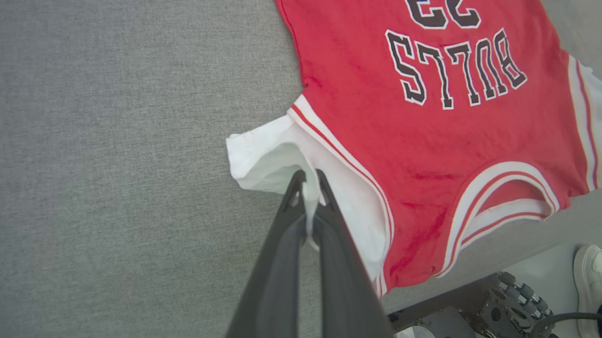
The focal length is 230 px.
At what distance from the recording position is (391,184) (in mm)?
182

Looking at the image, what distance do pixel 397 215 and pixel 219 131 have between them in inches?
5.85

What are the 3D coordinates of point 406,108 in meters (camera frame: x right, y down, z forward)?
(0.089, -0.044, 0.191)

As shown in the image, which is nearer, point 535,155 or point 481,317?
point 535,155

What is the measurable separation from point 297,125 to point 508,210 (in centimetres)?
21.6

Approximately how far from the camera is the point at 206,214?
157 mm

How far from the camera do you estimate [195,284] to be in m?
0.153

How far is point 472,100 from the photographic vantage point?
21.4 centimetres

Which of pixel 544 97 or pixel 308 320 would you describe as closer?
pixel 308 320

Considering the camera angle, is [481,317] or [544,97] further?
[481,317]

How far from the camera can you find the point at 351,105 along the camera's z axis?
182 millimetres

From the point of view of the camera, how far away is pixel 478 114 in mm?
213

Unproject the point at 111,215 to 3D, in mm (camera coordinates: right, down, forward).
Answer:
(-122, 35, 144)

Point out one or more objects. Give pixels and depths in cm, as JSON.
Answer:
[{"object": "garment", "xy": [423, 136], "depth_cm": 19.2}]

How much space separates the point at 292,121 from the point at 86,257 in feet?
0.527

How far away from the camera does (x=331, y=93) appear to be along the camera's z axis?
0.179 m

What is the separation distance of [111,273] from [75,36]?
6.48 inches

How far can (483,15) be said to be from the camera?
23.6 cm
